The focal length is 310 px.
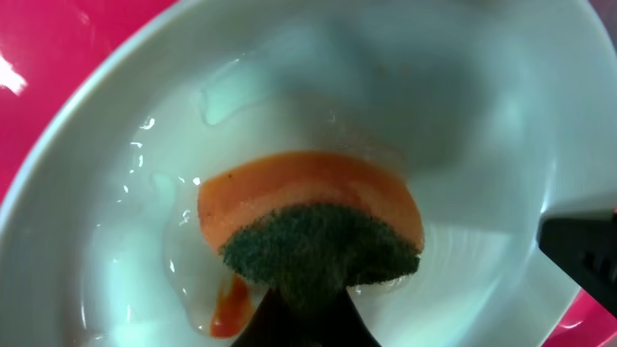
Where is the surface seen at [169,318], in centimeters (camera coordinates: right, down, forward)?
(-4.4, 4.5, 9.6)

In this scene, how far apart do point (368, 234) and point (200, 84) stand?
0.214 ft

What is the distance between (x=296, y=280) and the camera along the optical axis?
85 mm

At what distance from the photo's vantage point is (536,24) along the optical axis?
9.2cm

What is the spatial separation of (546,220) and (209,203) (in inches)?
5.09

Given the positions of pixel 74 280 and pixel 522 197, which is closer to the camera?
pixel 74 280

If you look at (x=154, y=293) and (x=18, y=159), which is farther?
(x=154, y=293)

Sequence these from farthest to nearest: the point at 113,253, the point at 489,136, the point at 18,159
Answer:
the point at 489,136, the point at 113,253, the point at 18,159

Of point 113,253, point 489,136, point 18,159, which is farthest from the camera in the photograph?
point 489,136

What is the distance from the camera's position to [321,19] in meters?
0.08

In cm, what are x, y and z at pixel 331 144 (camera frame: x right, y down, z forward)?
(0.6, -0.9, 9.2)

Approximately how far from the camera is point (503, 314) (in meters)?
0.13

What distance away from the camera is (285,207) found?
89 mm

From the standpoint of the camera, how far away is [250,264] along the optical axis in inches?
3.51

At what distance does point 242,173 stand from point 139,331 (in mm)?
59

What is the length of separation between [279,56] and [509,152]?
9.1 cm

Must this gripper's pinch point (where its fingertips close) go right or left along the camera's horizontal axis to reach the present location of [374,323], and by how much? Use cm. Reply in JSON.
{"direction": "right", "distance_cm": 2.6}

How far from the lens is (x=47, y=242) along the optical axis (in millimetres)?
78

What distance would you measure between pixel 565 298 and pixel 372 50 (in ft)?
0.40

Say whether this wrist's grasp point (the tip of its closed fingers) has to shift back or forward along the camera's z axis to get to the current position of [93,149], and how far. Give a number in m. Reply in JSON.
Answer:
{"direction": "back", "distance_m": 0.020}

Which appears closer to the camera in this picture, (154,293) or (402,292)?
(154,293)

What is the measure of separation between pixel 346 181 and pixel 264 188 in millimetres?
24

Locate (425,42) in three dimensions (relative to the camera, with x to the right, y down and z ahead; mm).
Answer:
(33, -37, 89)

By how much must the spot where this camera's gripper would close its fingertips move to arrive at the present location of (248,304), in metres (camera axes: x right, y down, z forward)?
(-0.018, 0.006, 0.001)

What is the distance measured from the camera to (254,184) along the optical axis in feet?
0.29

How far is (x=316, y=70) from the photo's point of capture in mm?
84

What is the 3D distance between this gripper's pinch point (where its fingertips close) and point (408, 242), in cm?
3.8
